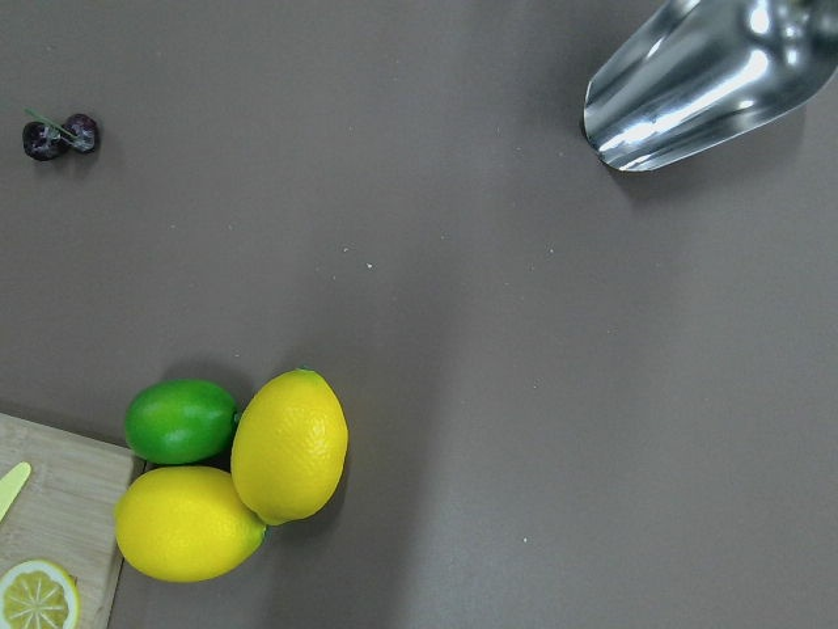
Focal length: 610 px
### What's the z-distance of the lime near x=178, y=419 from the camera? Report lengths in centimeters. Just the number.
36.3

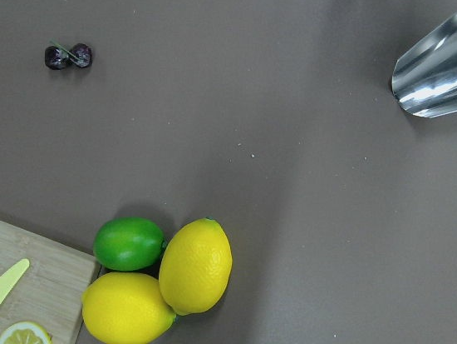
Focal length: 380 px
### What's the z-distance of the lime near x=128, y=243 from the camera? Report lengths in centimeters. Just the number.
37.0

